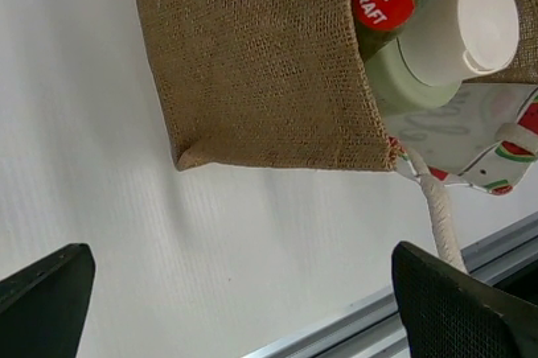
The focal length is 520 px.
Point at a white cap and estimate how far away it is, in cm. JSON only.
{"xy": [460, 37], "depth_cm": 22.1}
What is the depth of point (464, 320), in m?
0.10
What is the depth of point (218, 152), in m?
0.29
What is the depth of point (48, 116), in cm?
28.4
